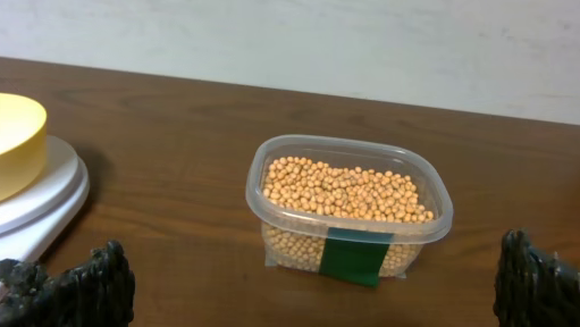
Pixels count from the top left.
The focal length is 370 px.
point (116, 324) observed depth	3.6 inches
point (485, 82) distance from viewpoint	23.7 inches
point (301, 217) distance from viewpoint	10.2 inches
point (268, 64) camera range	23.4 inches
